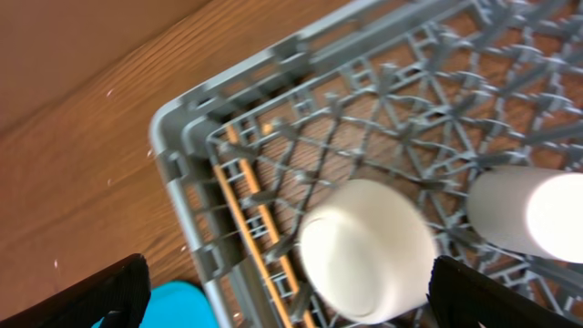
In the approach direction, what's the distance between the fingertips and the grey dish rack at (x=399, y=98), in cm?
24.1 centimeters
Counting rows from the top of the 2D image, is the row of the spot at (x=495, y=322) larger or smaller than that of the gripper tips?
larger
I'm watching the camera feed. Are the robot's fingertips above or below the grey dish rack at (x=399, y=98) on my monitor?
below
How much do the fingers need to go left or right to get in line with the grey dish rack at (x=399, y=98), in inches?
right 4.5 inches
